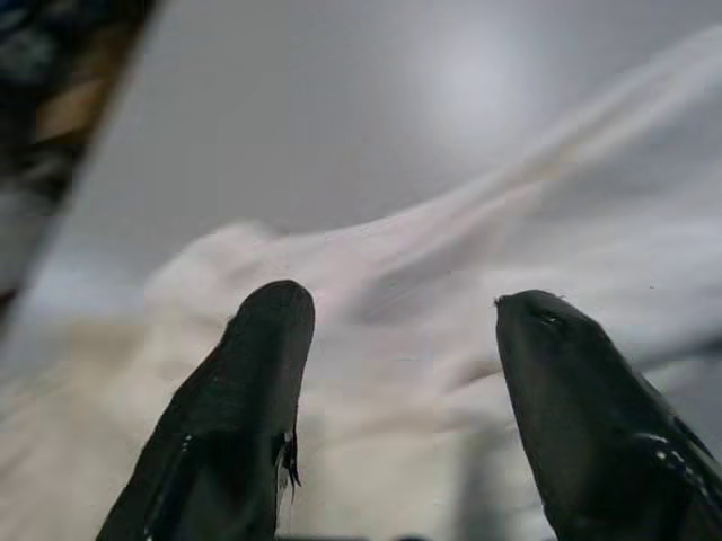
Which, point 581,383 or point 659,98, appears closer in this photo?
point 581,383

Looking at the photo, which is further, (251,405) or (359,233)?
(359,233)

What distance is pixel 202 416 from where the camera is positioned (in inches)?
2.44

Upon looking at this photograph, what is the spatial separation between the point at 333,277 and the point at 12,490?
0.307 meters

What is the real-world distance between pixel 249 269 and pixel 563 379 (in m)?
0.194

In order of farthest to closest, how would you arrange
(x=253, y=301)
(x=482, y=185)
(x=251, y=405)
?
1. (x=482, y=185)
2. (x=253, y=301)
3. (x=251, y=405)

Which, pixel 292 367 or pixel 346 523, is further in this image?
pixel 346 523

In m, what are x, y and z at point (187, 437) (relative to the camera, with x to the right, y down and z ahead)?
(-0.023, 0.021, 0.060)

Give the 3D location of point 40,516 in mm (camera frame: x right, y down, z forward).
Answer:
(-216, 160, 304)

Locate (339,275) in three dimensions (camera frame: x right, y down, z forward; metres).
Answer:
(-0.012, 0.000, 0.223)

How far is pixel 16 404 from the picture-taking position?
38.4 cm

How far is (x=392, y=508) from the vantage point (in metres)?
0.171

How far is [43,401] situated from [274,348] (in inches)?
15.71

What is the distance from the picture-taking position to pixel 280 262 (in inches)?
9.19

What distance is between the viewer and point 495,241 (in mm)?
229

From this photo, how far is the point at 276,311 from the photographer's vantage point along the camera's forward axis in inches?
3.37

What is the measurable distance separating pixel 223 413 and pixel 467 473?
130mm

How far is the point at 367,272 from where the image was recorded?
0.223m

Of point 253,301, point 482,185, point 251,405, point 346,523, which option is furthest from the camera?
point 482,185

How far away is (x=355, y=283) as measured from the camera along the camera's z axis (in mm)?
223

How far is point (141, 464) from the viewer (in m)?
0.061

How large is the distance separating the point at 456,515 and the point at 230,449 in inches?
4.85

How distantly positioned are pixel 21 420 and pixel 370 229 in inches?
13.35
